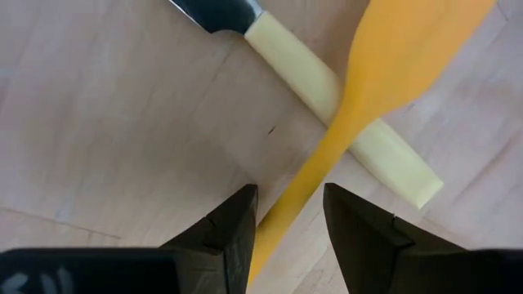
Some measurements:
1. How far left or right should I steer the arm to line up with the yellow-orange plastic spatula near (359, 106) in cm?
2.2 cm to the right
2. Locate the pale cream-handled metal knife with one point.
(328, 93)
